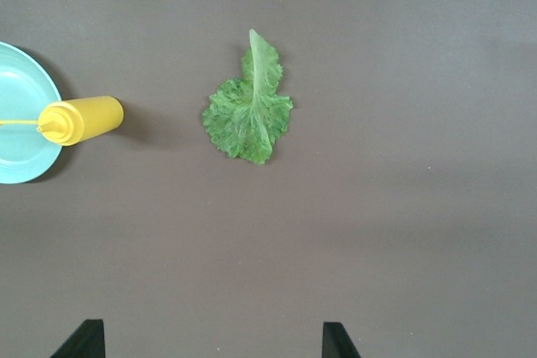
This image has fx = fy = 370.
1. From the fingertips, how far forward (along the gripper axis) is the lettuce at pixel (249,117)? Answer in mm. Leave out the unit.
365
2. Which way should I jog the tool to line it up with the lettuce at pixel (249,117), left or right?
right
